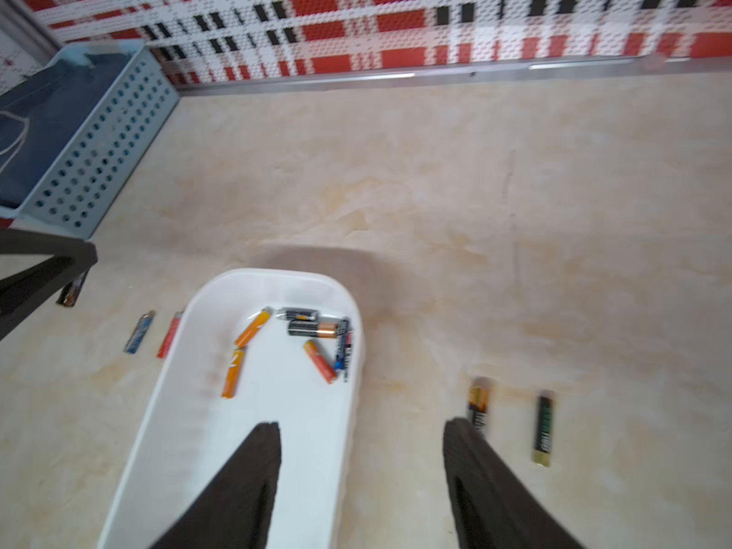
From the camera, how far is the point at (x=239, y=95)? About 496 mm.
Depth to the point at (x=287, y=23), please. Its depth is about 442 mm.
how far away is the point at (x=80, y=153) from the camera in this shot Somewhere near 401 mm.
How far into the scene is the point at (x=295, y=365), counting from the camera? It's roughly 295 mm from the lens.
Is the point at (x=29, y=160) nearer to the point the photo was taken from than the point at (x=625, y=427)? no
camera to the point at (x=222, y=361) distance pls About 311 mm from the camera.
